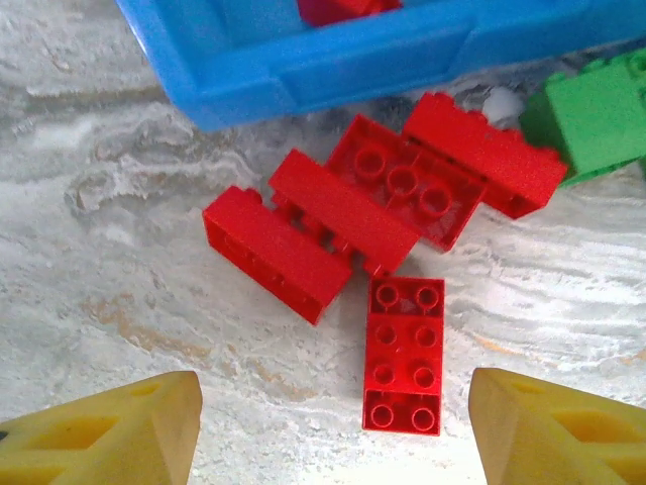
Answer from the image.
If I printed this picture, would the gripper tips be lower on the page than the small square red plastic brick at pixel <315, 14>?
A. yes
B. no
A
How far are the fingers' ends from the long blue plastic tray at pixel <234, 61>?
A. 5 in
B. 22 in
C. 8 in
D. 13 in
A
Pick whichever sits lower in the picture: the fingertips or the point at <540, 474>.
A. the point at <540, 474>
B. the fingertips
A
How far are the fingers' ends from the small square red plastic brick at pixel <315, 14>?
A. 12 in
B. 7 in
B
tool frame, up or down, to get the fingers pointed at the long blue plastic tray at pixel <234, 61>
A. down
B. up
B
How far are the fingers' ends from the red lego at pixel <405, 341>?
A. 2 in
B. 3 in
B
